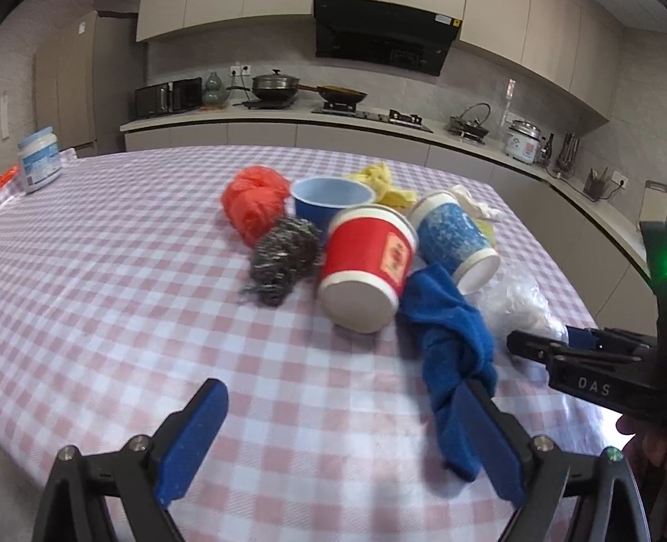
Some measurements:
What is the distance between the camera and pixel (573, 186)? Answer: 144.8 centimetres.
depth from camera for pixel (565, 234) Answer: 130.3 centimetres.
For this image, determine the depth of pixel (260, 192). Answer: 26.3 centimetres.
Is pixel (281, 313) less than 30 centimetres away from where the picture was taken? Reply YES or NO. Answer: YES.
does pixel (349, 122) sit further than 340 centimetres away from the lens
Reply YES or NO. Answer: NO.
